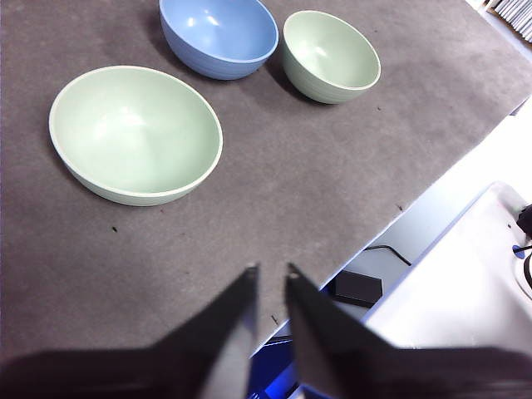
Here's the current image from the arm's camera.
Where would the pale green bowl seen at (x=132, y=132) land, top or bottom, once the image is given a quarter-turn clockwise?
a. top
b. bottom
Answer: a
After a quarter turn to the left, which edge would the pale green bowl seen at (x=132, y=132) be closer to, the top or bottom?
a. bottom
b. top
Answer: a
